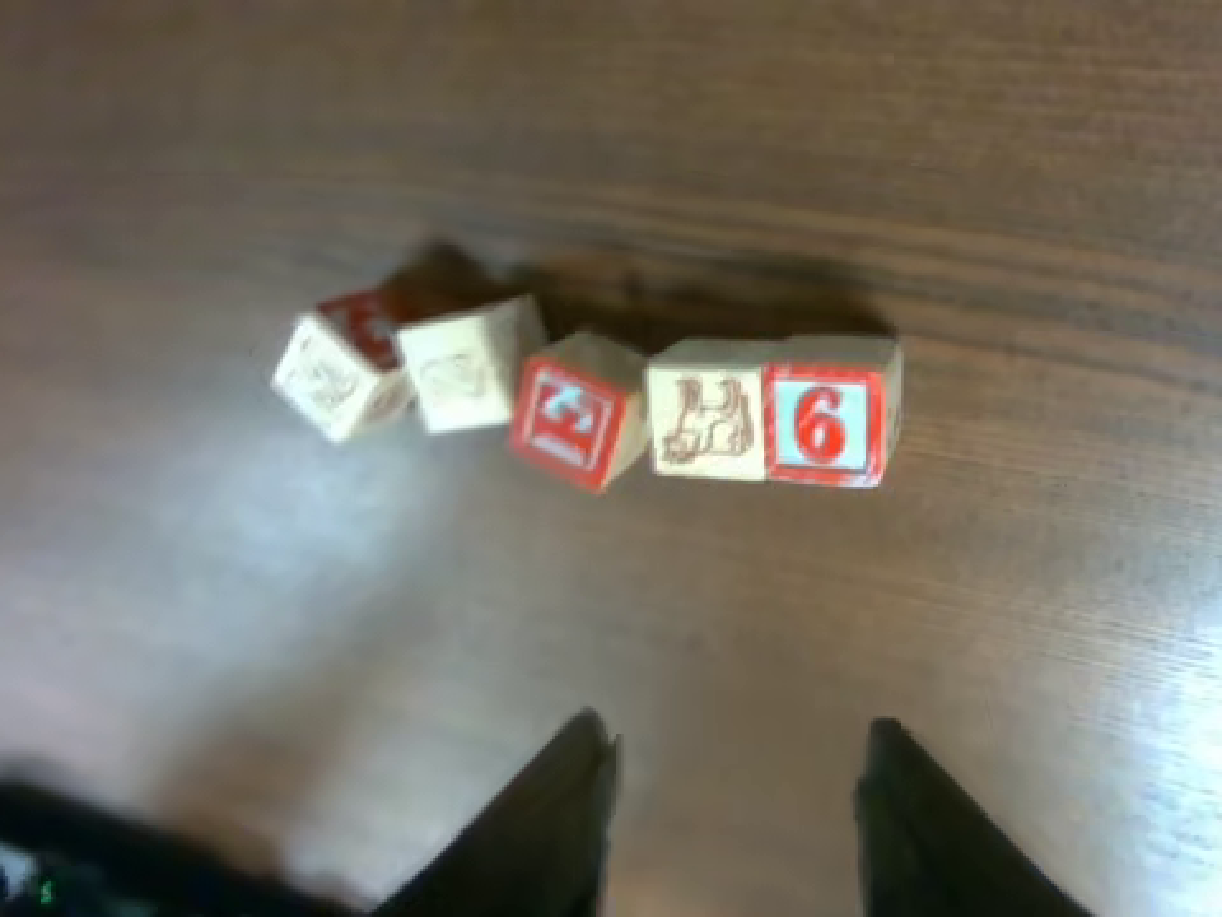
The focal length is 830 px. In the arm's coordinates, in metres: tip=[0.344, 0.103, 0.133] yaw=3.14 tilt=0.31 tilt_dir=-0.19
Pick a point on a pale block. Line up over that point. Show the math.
Pale block: pixel (706, 370)
Where the gripper would land: (876, 441)
Gap right in the picture ≈ -0.043 m
Gap up in the picture ≈ 0.013 m
Picture right, in the arm's axes = (cos(yaw), sin(yaw)) = (cos(3.14), sin(3.14)) = (-1.000, 0.002)
Picture up, in the arm's axes = (-sin(yaw), cos(yaw)) = (-0.002, -1.000)
Move = gap right × picture right + gap up × picture up = -0.043 × (-1.000, 0.002) + 0.013 × (-0.002, -1.000) = (0.043, -0.013) m
Target = tip + move = (0.344, 0.103) + (0.043, -0.013) = (0.387, 0.090) m
Distance to move = √(0.043² + (-0.013)²) = 0.045 m
Already lined up (within 0.02 m)? 0.045 ≥ 0.02, so no
